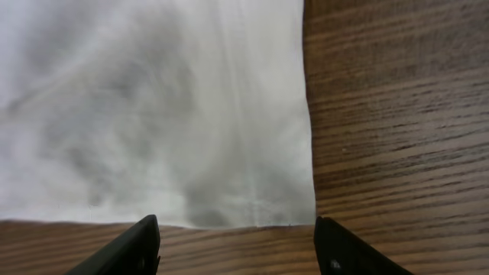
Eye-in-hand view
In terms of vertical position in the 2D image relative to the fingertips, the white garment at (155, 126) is further up.
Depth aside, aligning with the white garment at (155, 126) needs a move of 0.035 m to the left and 0.034 m up.
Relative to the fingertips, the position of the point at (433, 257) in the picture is lower.
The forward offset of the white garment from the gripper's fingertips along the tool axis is 0.020 m.
